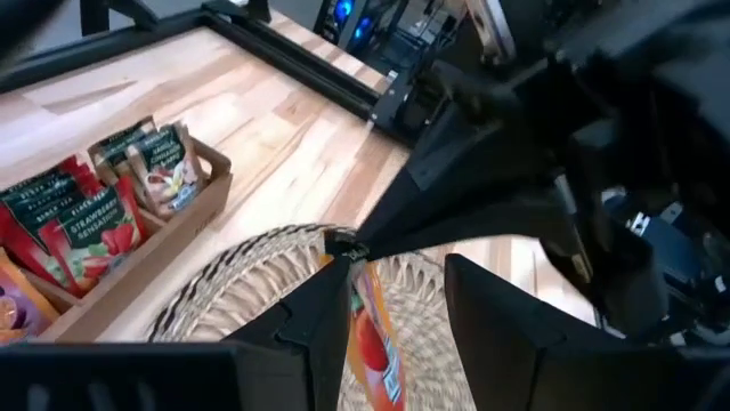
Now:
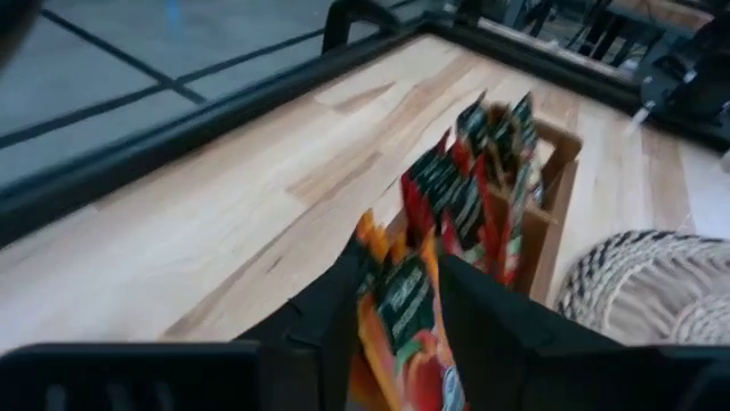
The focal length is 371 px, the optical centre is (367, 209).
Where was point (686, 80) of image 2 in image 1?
[404, 99]
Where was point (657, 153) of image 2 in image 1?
[368, 157]
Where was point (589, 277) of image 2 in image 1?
[227, 263]
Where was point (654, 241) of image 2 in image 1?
[305, 233]
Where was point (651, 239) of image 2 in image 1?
[304, 231]
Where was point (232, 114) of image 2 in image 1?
out of view
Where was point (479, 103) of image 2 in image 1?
[140, 126]
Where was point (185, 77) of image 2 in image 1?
out of view
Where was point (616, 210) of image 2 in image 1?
[294, 207]
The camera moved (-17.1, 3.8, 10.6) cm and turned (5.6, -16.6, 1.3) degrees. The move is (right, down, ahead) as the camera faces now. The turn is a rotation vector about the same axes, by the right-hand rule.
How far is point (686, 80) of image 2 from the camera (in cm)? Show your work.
In image 1: (404, 99)
Lens distortion: small
With the camera's turn undone = (404, 99) rotated by (-5.6, 16.6, -1.3) degrees = (514, 129)
Parallax in x = 514 − 686 = -172 px
Pixels from centre = 514 − 367 = 147 px
Depth = (focal length × move right − pixels from centre × move ahead) ÷ parallax = (371 × (-17.1) − 147 × 10.6) ÷ (-172) = (-6344.1 − 1558.2) ÷ (-172) = -7902.3 ÷ (-172) = 45.9 cm
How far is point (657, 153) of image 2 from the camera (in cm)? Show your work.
In image 1: (368, 157)
Lens distortion: small
With the camera's turn undone = (368, 157) rotated by (-5.6, 16.6, -1.3) degrees = (477, 191)
Parallax in x = 477 − 657 = -180 px
Pixels from centre = 477 − 367 = 110 px
Depth = (focal length × move right − pixels from centre × move ahead) ÷ parallax = (371 × (-17.1) − 110 × 10.6) ÷ (-180) = (-6344.1 − 1166) ÷ (-180) = -7510.1 ÷ (-180) = 41.7 cm
